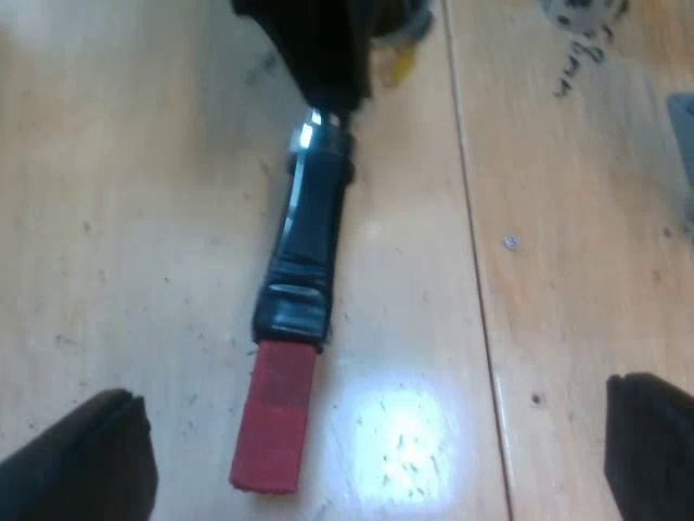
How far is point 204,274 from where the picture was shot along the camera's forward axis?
292 millimetres

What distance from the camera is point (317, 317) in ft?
0.796

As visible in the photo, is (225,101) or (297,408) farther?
(225,101)

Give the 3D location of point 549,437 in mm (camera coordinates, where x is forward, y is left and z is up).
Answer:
(263, -77, -64)

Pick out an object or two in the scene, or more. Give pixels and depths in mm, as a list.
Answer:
- light wooden tabletop [130, 217]: 303 mm

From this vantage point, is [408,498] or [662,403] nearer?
[662,403]

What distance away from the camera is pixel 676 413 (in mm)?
98

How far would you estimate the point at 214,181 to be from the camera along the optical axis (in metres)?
0.309

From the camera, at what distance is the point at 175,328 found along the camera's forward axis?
0.284 m

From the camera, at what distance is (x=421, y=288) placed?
11.31 inches

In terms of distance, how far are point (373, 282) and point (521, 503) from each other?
10.7cm

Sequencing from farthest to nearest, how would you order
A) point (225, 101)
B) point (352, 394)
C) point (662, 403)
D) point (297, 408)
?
1. point (225, 101)
2. point (352, 394)
3. point (297, 408)
4. point (662, 403)

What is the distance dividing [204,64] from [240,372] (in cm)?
16.0

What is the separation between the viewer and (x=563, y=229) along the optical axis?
29.5 cm

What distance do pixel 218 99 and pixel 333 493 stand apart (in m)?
0.194

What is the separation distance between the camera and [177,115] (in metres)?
0.322

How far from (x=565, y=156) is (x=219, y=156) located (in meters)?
0.162

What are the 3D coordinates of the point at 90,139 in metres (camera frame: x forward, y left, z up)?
(0.318, 0.127, 0.066)
